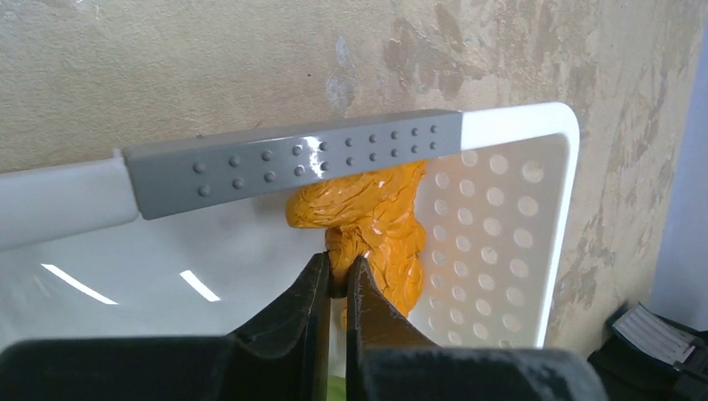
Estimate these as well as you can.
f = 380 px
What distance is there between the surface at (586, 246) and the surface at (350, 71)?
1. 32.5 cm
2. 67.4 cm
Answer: 1
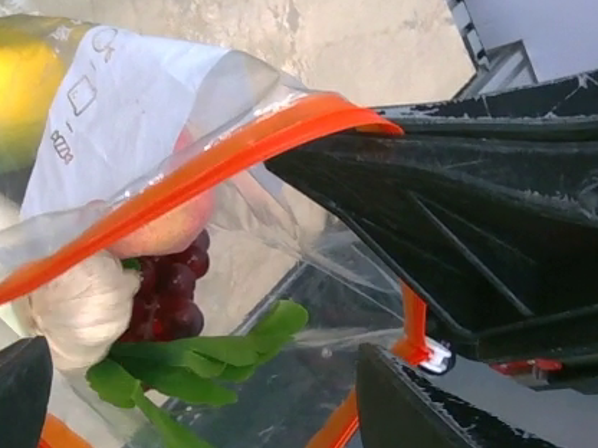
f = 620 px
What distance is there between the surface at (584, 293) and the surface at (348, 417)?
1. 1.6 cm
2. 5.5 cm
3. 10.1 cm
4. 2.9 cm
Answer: 3
